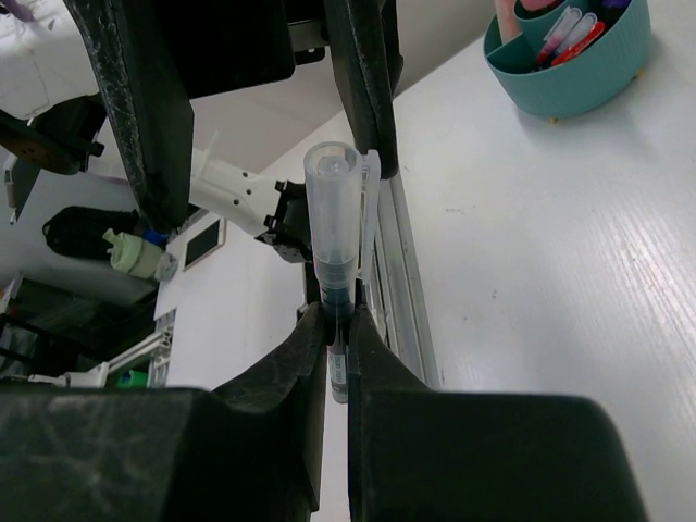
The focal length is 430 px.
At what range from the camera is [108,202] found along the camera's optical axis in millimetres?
2410

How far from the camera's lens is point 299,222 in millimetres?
510

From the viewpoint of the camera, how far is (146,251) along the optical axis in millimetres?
911

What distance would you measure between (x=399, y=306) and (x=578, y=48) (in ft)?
1.059

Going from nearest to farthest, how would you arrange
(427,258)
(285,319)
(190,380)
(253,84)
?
(253,84) < (427,258) < (285,319) < (190,380)

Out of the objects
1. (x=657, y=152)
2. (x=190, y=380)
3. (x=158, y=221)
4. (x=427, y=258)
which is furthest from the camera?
(x=190, y=380)

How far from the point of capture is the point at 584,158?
444 millimetres

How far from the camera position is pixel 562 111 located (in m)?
0.452

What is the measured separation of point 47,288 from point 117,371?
2.119 metres

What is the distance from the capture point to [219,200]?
18.78 inches

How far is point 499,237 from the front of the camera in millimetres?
474

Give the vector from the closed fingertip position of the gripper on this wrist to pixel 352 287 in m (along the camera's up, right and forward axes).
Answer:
(0.010, 0.004, -0.024)

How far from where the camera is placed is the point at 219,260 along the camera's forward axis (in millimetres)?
861

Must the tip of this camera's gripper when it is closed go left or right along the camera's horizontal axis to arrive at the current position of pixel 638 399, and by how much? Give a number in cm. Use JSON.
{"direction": "right", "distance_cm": 23.0}

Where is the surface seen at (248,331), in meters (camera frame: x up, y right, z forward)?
(-0.121, -0.181, 0.707)

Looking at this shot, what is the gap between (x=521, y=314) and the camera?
425 millimetres

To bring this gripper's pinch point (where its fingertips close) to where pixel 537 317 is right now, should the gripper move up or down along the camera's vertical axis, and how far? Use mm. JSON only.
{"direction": "down", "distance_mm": 38}

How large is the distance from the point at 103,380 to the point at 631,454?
997 millimetres

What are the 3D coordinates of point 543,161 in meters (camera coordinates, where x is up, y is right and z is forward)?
(0.108, 0.207, 0.475)

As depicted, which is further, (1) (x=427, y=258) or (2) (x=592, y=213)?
(1) (x=427, y=258)

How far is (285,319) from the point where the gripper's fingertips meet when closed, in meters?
0.523

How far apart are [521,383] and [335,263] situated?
350 mm

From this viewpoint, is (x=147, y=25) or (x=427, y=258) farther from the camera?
(x=427, y=258)

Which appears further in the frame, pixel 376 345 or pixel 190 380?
pixel 190 380

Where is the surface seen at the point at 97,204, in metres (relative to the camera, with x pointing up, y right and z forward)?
(0.300, -1.476, 2.399)

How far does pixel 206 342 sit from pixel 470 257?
522mm

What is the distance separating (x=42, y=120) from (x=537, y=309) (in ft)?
1.622
